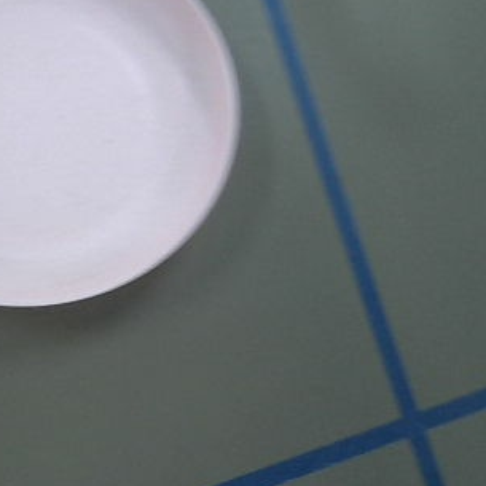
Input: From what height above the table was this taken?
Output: 36.2 cm
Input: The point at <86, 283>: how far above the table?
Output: 1.8 cm
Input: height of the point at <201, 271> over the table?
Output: 0.0 cm
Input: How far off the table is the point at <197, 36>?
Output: 2.1 cm
